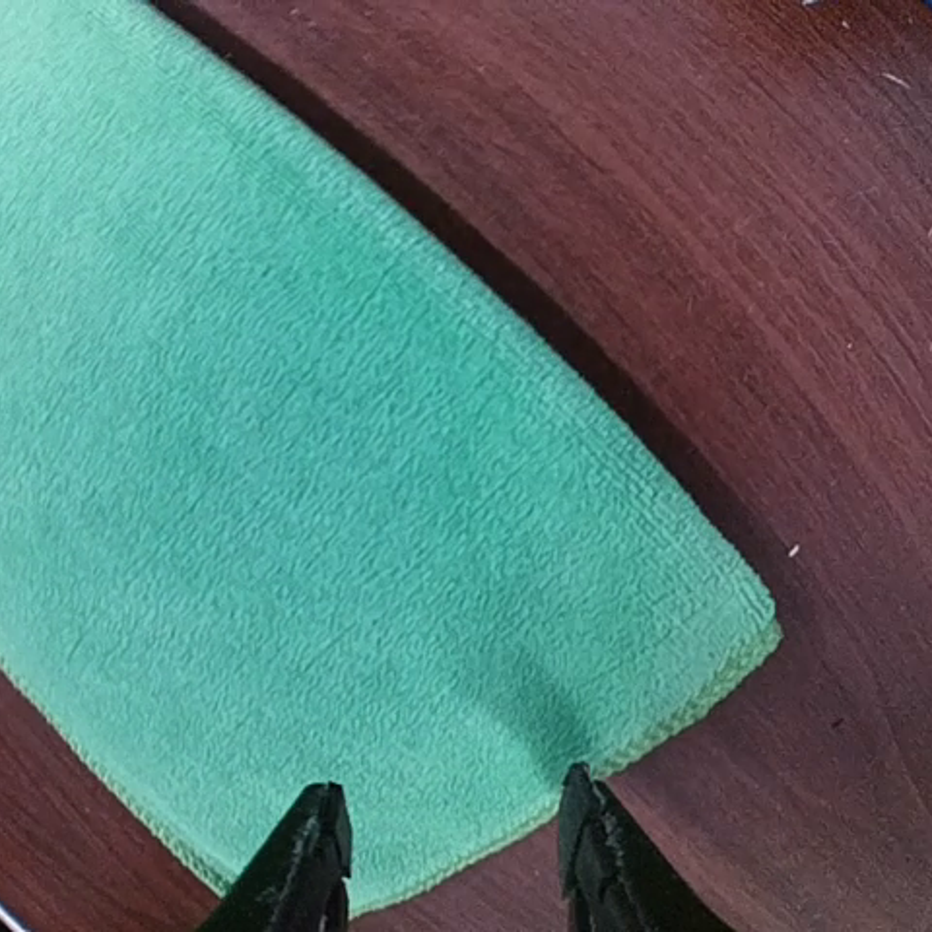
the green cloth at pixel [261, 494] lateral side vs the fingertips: left
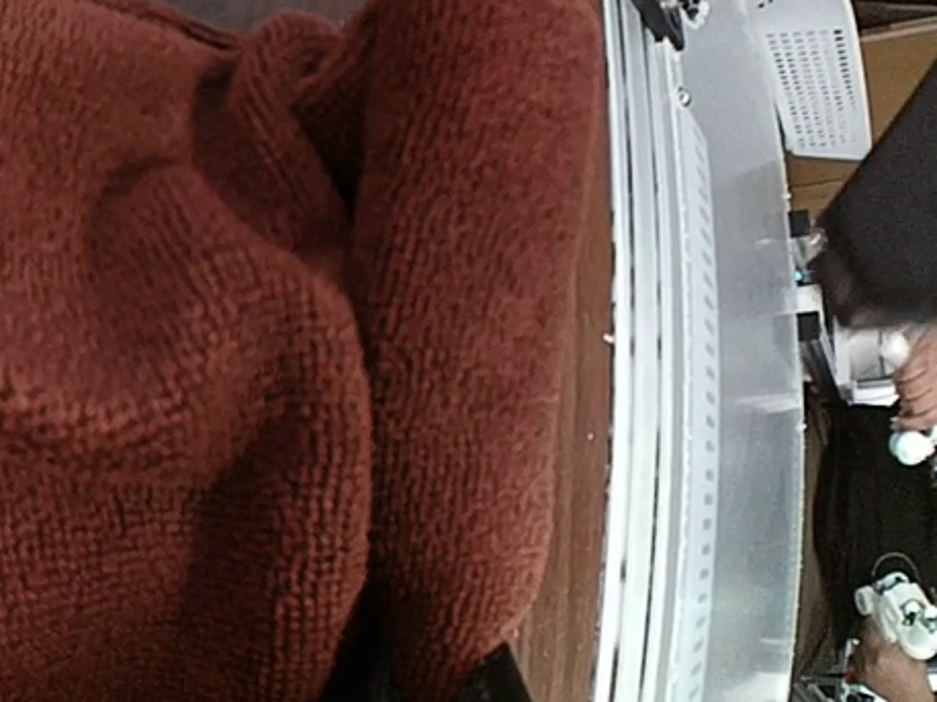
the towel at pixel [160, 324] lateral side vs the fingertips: left
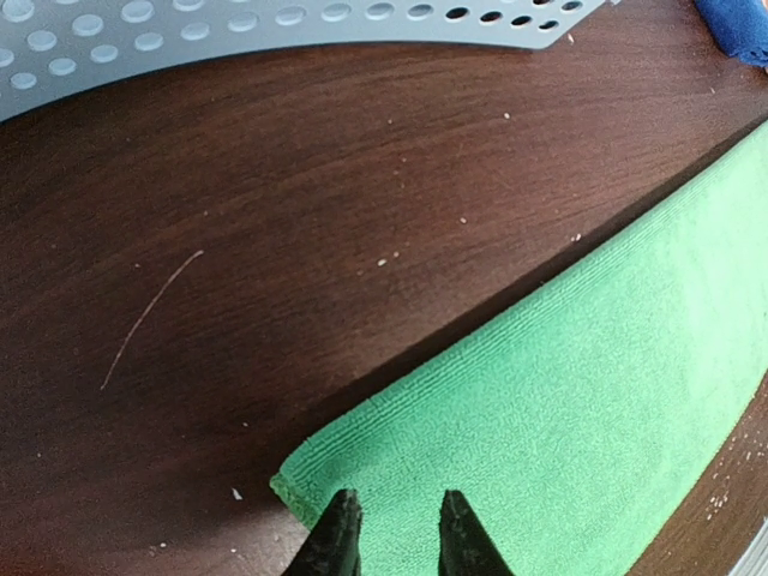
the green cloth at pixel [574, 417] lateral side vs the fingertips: right
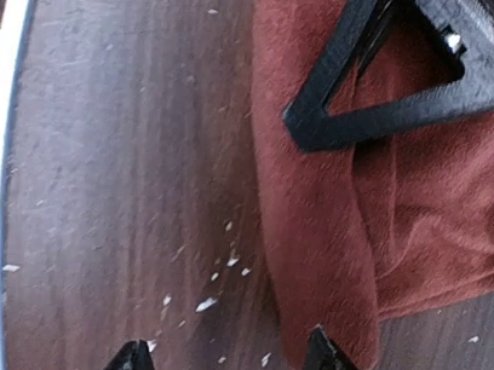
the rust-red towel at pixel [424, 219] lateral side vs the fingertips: right
